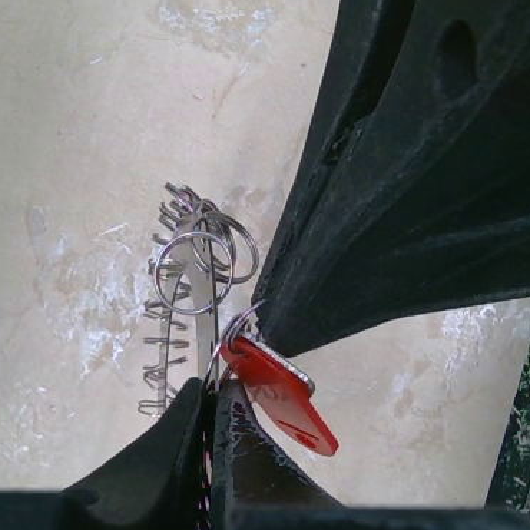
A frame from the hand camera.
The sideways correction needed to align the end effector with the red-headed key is 16 mm right.
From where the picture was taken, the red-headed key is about 134 mm away.
